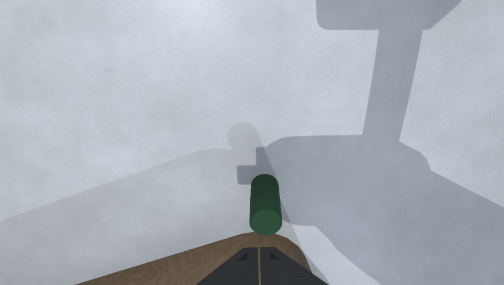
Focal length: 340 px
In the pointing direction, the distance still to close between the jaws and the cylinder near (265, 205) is 8 centimetres.
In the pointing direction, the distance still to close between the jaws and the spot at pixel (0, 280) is 13 centimetres.
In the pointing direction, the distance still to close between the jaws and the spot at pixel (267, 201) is 9 centimetres.
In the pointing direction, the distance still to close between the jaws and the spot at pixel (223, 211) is 12 centimetres.
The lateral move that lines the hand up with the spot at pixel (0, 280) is 21 centimetres to the left.
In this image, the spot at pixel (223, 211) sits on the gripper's left.
